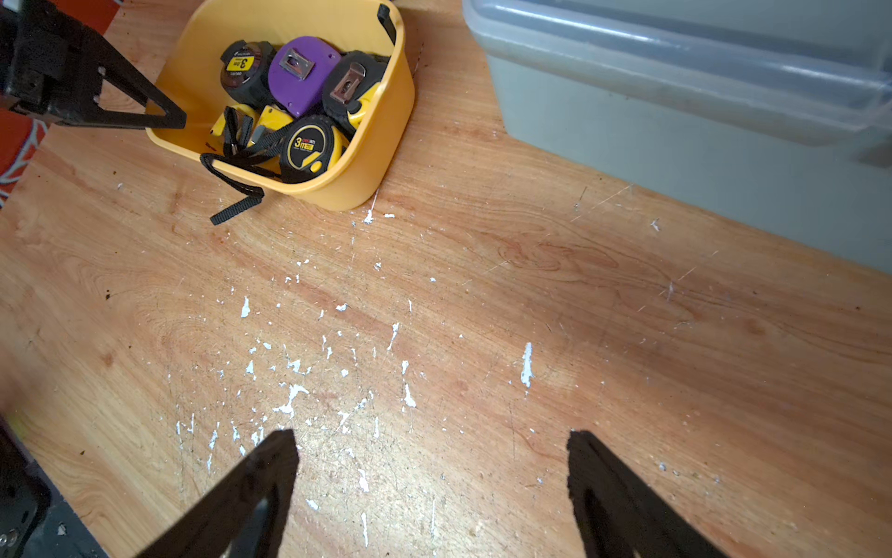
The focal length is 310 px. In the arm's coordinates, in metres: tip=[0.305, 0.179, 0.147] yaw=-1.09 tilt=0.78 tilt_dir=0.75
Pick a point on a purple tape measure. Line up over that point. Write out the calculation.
Purple tape measure: at (304, 61)
Where the gripper would land: (486, 404)
Offset right in the image ≈ -0.163 m
Offset up in the image ≈ 0.293 m
Image right, in the arm's axes = (cos(yaw), sin(yaw)) = (cos(-1.09), sin(-1.09)) = (0.462, -0.887)
Image up, in the arm's axes = (-sin(yaw), cos(yaw)) = (0.887, 0.462)
Move = offset right × image right + offset up × image up = -0.163 × (0.462, -0.887) + 0.293 × (0.887, 0.462) = (0.185, 0.280) m
New position = tip + move = (0.305, 0.179) + (0.185, 0.280) = (0.490, 0.459) m
Length of the move = √(0.185² + 0.280²) = 0.336 m
Lined up before moving (within 0.02 m)? 0.336 ≥ 0.02, so no
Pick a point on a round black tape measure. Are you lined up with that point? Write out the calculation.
Round black tape measure: at (246, 59)
Where the gripper would land: (486, 404)
Offset right in the image ≈ -0.235 m
Offset up in the image ≈ 0.311 m
Image right, in the arm's axes = (cos(yaw), sin(yaw)) = (cos(-1.09), sin(-1.09)) = (0.462, -0.887)
Image up, in the arm's axes = (-sin(yaw), cos(yaw)) = (0.887, 0.462)
Move = offset right × image right + offset up × image up = -0.235 × (0.462, -0.887) + 0.311 × (0.887, 0.462) = (0.167, 0.352) m
New position = tip + move = (0.305, 0.179) + (0.167, 0.352) = (0.472, 0.531) m
Length of the move = √(0.167² + 0.352²) = 0.390 m
Lined up (within 0.02 m)? 0.390 ≥ 0.02, so no
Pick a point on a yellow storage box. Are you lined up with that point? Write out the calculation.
Yellow storage box: at (342, 22)
Where the gripper would land: (486, 404)
Offset right in the image ≈ -0.118 m
Offset up in the image ≈ 0.311 m
Image right, in the arm's axes = (cos(yaw), sin(yaw)) = (cos(-1.09), sin(-1.09)) = (0.462, -0.887)
Image up, in the arm's axes = (-sin(yaw), cos(yaw)) = (0.887, 0.462)
Move = offset right × image right + offset up × image up = -0.118 × (0.462, -0.887) + 0.311 × (0.887, 0.462) = (0.221, 0.248) m
New position = tip + move = (0.305, 0.179) + (0.221, 0.248) = (0.526, 0.427) m
Length of the move = √(0.221² + 0.248²) = 0.332 m
Lined up (within 0.02 m)? 0.332 ≥ 0.02, so no
